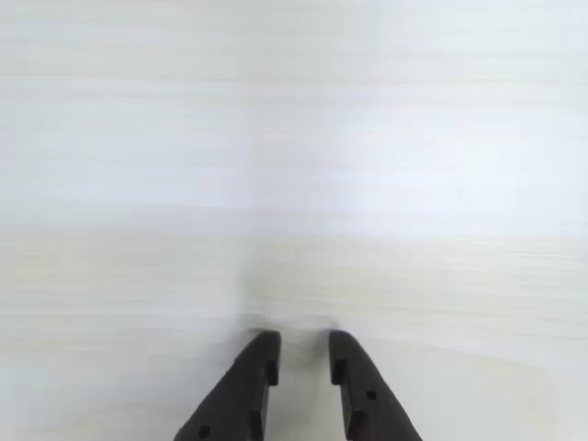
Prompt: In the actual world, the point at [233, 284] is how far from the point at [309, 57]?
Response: My estimate is 90 mm.

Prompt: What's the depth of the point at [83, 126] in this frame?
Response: Estimated at 123 mm.

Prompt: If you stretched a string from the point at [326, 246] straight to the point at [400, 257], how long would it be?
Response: The distance is about 28 mm.

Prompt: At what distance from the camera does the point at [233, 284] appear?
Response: Depth: 122 mm.

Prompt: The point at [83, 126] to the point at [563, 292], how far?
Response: About 192 mm, straight-line.

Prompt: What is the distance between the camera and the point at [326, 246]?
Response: That's 121 mm.

